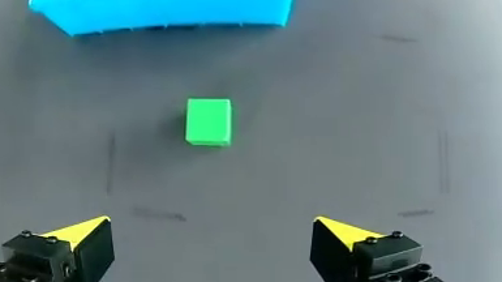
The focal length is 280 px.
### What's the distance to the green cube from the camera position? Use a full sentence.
From the viewpoint of this photo, the green cube is 19.2 centimeters away.

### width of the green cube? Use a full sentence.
To fit around the green cube, the fingers should spread 3.1 centimeters.

